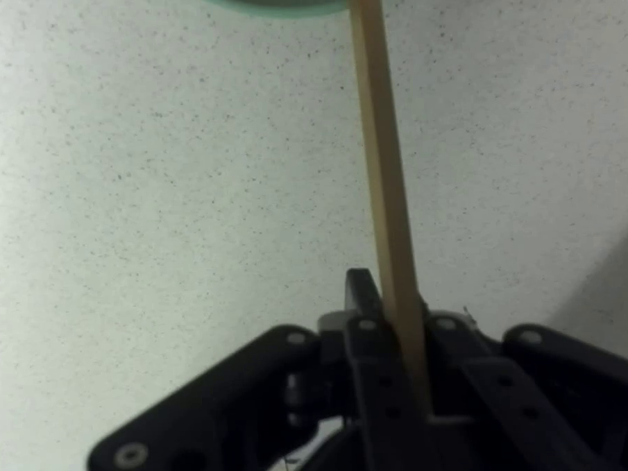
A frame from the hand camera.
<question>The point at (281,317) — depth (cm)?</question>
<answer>about 43 cm</answer>
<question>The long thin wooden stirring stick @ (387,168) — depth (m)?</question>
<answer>about 0.15 m</answer>
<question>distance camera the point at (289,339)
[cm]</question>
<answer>about 12 cm</answer>
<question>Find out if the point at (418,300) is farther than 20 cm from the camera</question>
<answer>no</answer>
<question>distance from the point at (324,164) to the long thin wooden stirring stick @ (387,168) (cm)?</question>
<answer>about 20 cm</answer>
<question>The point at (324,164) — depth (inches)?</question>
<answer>about 14 in</answer>
